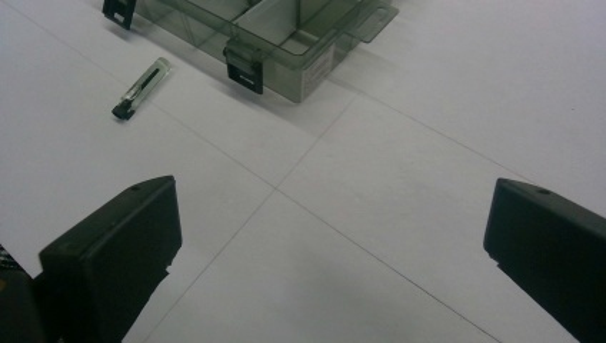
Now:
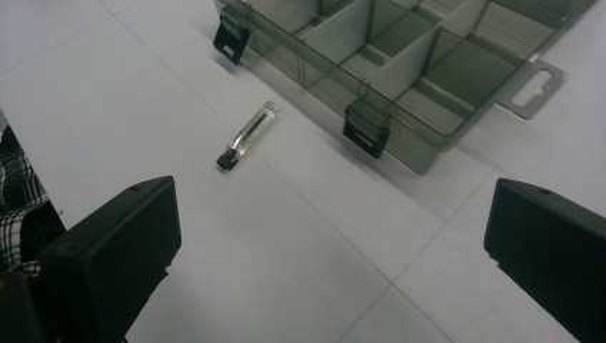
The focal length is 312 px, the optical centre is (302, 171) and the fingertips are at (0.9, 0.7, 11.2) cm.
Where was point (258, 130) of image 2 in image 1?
[152, 84]
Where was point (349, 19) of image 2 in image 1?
out of view
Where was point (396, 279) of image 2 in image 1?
[279, 185]
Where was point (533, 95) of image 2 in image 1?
[373, 26]
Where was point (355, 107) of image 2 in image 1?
[230, 47]
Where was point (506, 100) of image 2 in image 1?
[354, 32]
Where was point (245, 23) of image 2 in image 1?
out of view
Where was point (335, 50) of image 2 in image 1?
[217, 8]
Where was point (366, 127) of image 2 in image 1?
[242, 64]
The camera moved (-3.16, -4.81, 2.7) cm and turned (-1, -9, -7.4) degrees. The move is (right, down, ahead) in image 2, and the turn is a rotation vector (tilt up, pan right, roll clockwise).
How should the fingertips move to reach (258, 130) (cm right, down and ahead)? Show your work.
In image 1: (152, 84)
Lens distortion: small
Without the rotation = (152, 84) rotated by (1, 9, 7.4) degrees = (220, 69)
Parallax in y = 69 − 130 = -61 px
Pixels from centre = 69 − 171 = -102 px
Depth = (focal length × move down − pixels from centre × move ahead) ÷ parallax = (312 × (-4.81) − (-102) × 2.7) ÷ (-61) = (-1500.72 − (-275.4)) ÷ (-61) = -1225.32 ÷ (-61) = 20.1 cm
Right of the camera = (x − centre x) × depth ÷ focal length = (258 − 302) × 20.1 ÷ 312 = -2.8 cm
Down from the camera = (y − centre y) × depth ÷ focal length = (130 − 171) × 20.1 ÷ 312 = -2.6 cm
From the fingertips = (right, down, depth) − fingertips = (-2.8, -2.6, 20.1) − (0.9, 0.7, 11.2) = (-3.7, -3.3, 8.9) cm
Between the fingers? no
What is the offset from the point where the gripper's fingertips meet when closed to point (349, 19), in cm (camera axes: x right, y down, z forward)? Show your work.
In image 1: out of view, so can't triangulate
Estimated depth ≈ 19.4 cm
Right of the camera = (x − centre x) × depth ÷ focal length = (349 − 302) × 19.4 ÷ 312 = 2.9 cm
Down from the camera = (y − centre y) × depth ÷ focal length = (19 − 171) × 19.4 ÷ 312 = -9.5 cm
From the fingertips = (right, down, depth) − fingertips = (2.9, -9.5, 19.4) − (0.9, 0.7, 11.2) = (2.0, -10.2, 8.2) cm
Between the fingers? no
